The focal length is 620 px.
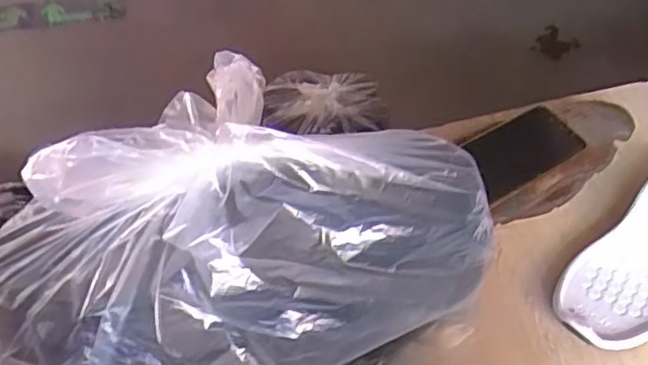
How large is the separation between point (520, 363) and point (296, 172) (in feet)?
1.119

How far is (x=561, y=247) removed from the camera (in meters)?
0.633

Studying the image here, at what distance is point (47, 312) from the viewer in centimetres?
34.0

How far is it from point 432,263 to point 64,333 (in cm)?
21.7

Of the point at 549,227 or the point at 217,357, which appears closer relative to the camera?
the point at 217,357

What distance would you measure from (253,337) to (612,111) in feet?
1.758

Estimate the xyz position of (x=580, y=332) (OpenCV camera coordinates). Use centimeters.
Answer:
(22.6, 13.3, 53.6)

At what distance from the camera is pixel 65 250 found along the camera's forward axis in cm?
34.1

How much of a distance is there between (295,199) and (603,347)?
14.01 inches

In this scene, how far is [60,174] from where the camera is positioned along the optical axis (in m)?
0.254

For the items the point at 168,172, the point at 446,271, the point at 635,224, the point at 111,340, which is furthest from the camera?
the point at 635,224

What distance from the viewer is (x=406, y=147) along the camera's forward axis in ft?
1.250

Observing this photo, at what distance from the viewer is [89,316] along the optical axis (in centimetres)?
33.8

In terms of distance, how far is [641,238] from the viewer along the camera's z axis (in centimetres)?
62.4

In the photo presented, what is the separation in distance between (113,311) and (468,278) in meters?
0.216

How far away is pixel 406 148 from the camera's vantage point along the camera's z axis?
380 mm

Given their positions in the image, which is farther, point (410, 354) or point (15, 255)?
point (410, 354)

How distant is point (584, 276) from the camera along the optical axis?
600 millimetres

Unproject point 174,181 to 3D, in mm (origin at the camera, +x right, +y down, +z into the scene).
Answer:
(-72, -1, 302)

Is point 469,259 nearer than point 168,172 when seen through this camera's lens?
No

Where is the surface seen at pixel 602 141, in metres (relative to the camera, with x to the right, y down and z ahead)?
(0.307, -0.045, 0.667)

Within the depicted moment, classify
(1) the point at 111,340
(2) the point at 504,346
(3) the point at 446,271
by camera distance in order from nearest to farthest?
(1) the point at 111,340 → (3) the point at 446,271 → (2) the point at 504,346

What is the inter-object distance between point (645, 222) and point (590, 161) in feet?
0.280
